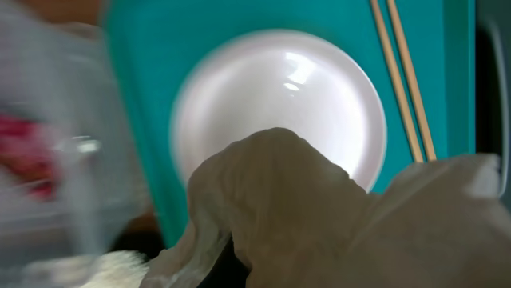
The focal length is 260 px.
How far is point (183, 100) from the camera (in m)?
0.24
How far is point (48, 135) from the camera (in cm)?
24.9
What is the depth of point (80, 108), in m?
0.24
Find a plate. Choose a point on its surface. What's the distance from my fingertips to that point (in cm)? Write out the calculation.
Where the fingertips would meet: at (253, 236), depth ≈ 9.5 cm
Plate: at (277, 80), depth ≈ 22.4 cm
Ahead = object depth - fingertip depth = 22.4 - 9.5 = 12.9 cm
Right of the fingertips ≈ 1.9 cm
Down from the fingertips ≈ -8.9 cm
Distance = sqrt(ahead^2 + right^2 + down^2) = sqrt(12.9^2 + 1.9^2 + (-8.9)^2) = 15.8 cm
